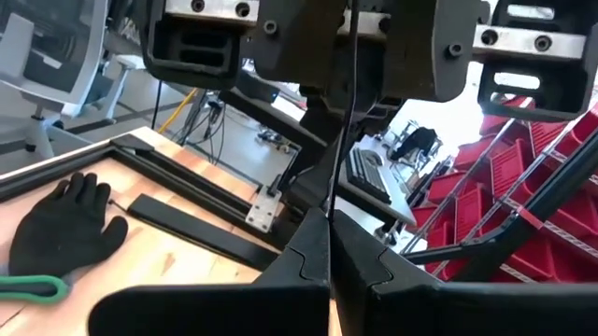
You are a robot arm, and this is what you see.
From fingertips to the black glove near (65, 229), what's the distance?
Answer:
41.2 cm
